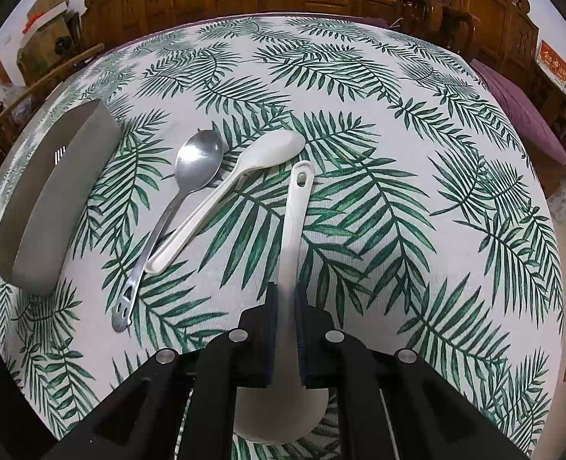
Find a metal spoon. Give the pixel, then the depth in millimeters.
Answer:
(195, 162), 155 millimeters

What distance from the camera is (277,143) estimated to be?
0.164 m

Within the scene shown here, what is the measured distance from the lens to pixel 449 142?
0.181 m

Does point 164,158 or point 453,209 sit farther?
point 164,158

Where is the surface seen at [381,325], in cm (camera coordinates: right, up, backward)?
(5.8, -5.6, -12.0)

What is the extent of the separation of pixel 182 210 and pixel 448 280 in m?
0.193

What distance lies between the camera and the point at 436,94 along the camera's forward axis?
22.0 cm

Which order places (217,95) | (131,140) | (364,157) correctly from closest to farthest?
(364,157)
(131,140)
(217,95)

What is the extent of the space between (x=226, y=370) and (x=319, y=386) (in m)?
0.031

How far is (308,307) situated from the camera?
0.330 ft

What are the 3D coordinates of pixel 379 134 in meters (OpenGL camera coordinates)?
(0.085, 0.084, -0.183)

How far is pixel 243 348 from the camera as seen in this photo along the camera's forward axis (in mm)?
74

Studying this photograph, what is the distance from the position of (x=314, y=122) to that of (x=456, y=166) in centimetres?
13.8

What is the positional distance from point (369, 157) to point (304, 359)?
0.509 feet

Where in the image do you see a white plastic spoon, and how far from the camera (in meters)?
(249, 166), 0.155 meters

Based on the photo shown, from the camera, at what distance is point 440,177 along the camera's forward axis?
16.3cm

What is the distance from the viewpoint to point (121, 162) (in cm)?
18.9

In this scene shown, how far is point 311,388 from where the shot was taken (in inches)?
2.58

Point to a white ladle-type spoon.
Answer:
[296,208]

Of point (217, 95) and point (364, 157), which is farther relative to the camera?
point (217, 95)
